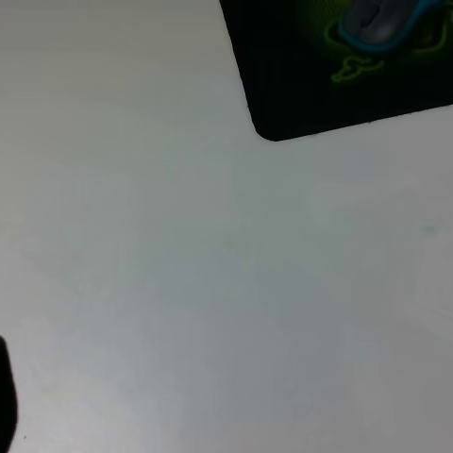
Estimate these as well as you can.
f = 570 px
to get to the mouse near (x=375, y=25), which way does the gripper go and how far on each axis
12.0 centimetres to the right, then 4.4 centimetres up, then 40.1 centimetres forward
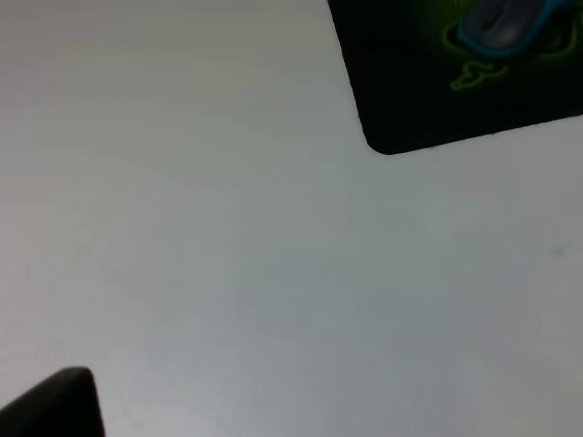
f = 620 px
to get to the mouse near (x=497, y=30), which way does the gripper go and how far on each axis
12.1 centimetres to the right, then 4.3 centimetres up, then 40.2 centimetres forward
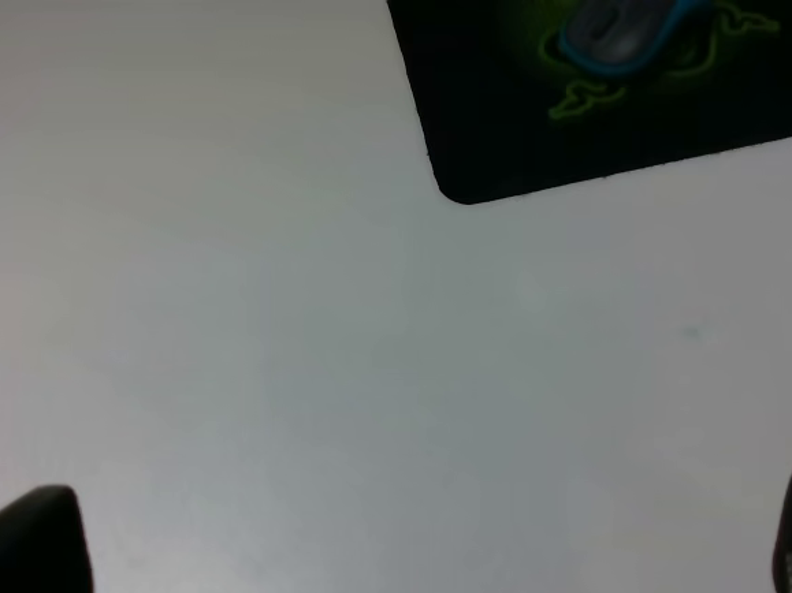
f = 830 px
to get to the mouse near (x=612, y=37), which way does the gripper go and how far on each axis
12.0 centimetres to the right, then 4.4 centimetres up, then 40.2 centimetres forward
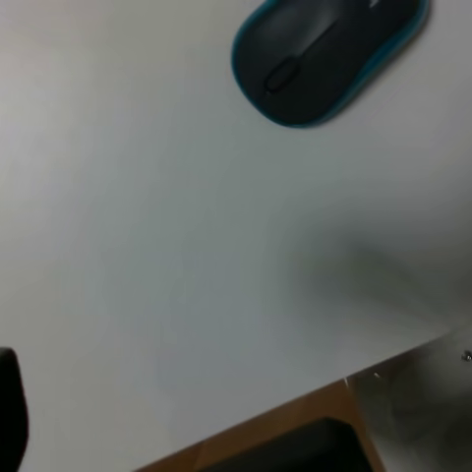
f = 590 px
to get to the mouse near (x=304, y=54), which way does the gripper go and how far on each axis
2.4 centimetres to the right, then 4.7 centimetres up, then 17.9 centimetres forward
